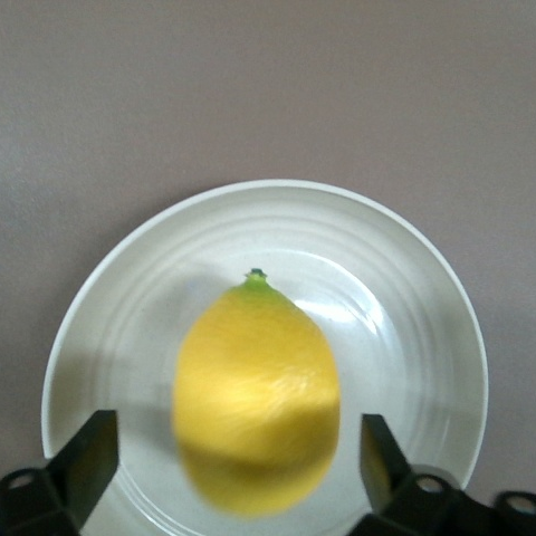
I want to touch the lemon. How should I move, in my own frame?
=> 0.7 centimetres to the right, then 2.1 centimetres up, then 0.8 centimetres back
